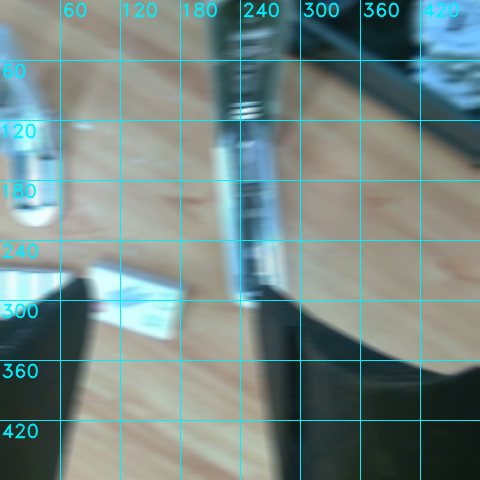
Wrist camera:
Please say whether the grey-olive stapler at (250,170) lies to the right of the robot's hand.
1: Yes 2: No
1
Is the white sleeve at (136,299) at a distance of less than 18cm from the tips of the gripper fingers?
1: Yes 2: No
1
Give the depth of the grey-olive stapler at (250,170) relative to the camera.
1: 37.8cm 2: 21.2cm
2
